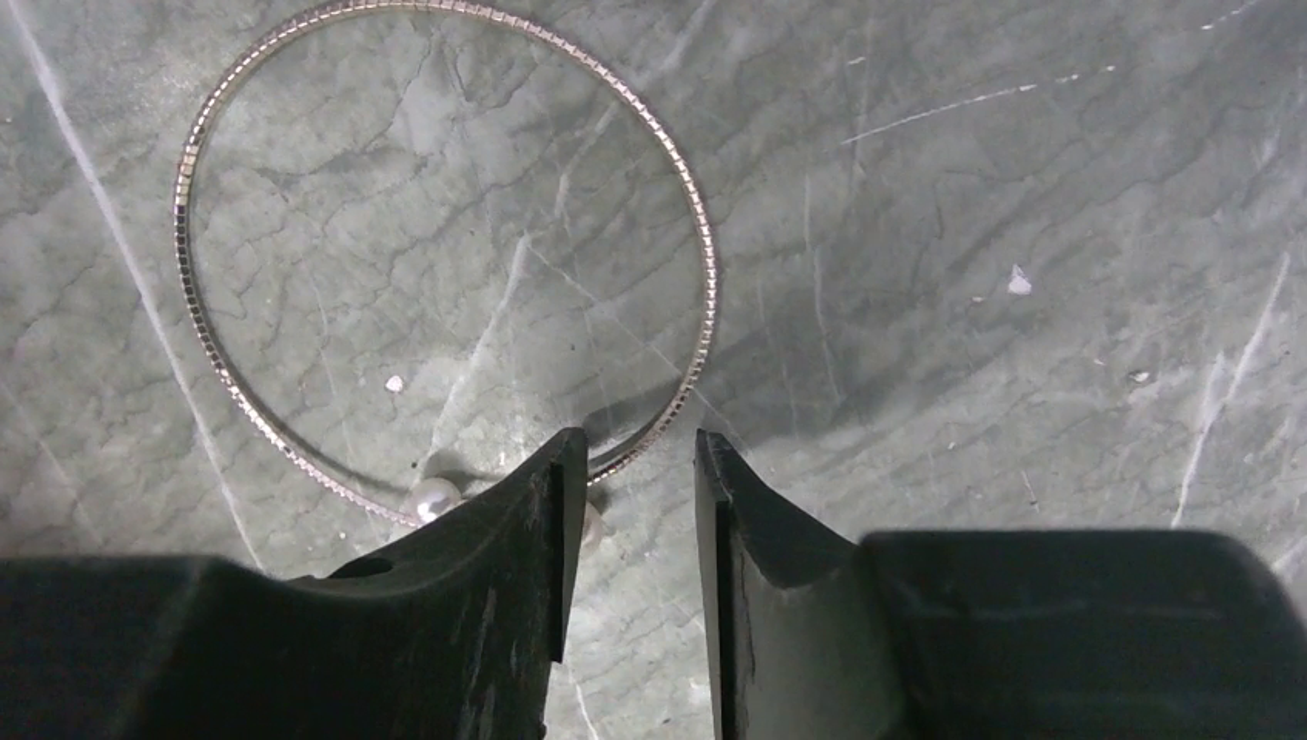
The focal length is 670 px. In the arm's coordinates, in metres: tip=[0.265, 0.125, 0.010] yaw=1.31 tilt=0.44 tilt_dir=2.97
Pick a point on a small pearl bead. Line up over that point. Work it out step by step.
Small pearl bead: at (424, 494)
Spot straight below the gripper: (641, 440)
Gap right in the image ≈ -0.051 m
Gap up in the image ≈ -0.014 m
Image right, in the arm's axes = (cos(yaw), sin(yaw)) = (cos(1.31), sin(1.31)) = (0.258, 0.966)
Image up, in the arm's axes = (-sin(yaw), cos(yaw)) = (-0.966, 0.258)
Move = gap right × image right + gap up × image up = -0.051 × (0.258, 0.966) + (-0.014) × (-0.966, 0.258) = (0.000, -0.053) m
Goal = tip + move = (0.265, 0.125) + (0.000, -0.053) = (0.265, 0.072) m
Length of the move = √(0.000² + (-0.053)²) = 0.053 m
Already lined up (within 0.02 m)? 0.053 ≥ 0.02, so no
